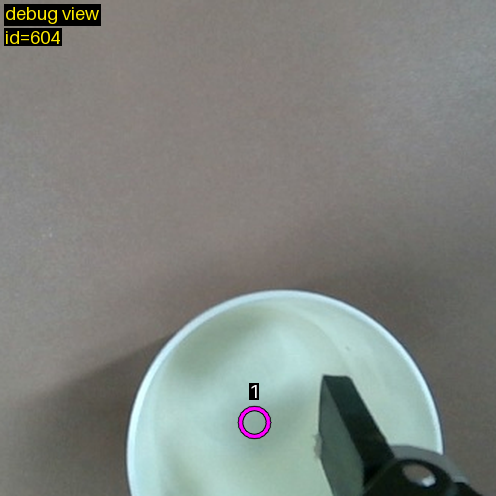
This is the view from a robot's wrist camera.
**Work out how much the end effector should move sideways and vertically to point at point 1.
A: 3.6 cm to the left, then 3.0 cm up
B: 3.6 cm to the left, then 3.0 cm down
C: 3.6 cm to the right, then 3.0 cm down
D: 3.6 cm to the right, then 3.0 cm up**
C

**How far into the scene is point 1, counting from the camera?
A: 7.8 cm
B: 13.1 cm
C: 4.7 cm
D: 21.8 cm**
D

